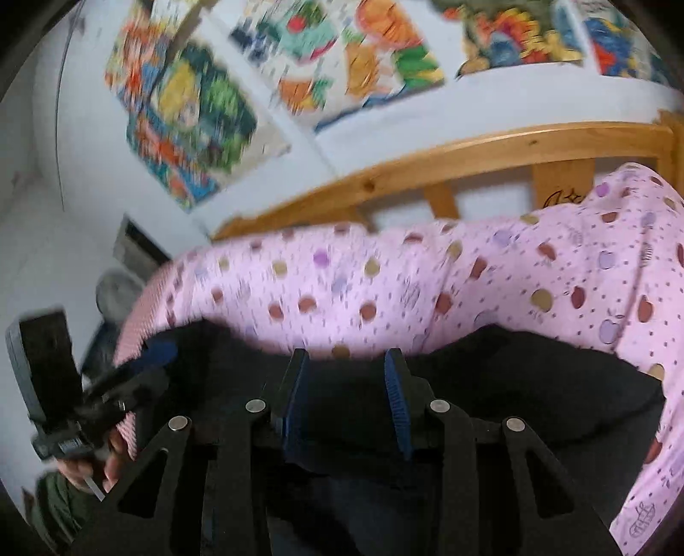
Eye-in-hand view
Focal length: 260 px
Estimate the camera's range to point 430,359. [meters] about 0.163 m
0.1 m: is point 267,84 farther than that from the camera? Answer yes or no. yes
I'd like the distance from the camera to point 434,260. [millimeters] about 214 mm
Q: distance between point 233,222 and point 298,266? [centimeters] about 46.3 cm
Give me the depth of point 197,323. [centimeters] about 27.3 cm
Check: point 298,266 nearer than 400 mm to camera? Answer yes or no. yes
